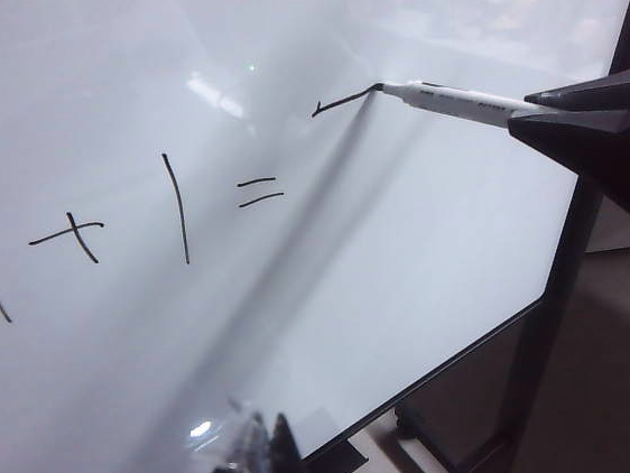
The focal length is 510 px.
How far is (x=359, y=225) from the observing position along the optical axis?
373 millimetres

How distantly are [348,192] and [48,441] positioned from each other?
0.781 ft

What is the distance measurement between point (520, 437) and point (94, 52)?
89.7 cm

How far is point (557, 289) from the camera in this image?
64.2cm

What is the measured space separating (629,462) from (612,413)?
0.128 meters

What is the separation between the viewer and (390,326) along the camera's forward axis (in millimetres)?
467

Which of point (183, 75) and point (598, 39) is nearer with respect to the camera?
point (183, 75)

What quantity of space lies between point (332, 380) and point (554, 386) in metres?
1.103

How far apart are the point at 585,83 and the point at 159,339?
0.274 meters

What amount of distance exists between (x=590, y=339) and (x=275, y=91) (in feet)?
4.790

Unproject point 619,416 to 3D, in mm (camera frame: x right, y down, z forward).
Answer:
(744, 440, 1254)

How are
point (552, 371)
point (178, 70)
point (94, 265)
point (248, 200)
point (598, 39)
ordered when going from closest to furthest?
point (178, 70) → point (94, 265) → point (248, 200) → point (598, 39) → point (552, 371)

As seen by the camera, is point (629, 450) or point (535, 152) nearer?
point (535, 152)

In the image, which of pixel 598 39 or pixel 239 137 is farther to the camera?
pixel 598 39

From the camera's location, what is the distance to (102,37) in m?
0.216

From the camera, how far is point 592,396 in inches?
51.28

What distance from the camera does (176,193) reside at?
0.891ft

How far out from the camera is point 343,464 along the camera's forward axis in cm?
49.5

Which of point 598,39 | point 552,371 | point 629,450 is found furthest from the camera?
point 552,371

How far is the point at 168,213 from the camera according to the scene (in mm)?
275

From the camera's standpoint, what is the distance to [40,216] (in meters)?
0.237

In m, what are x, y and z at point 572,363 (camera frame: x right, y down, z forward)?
(0.694, 0.343, 1.385)

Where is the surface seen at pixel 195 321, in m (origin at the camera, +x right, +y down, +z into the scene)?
(-0.076, 0.054, 0.324)
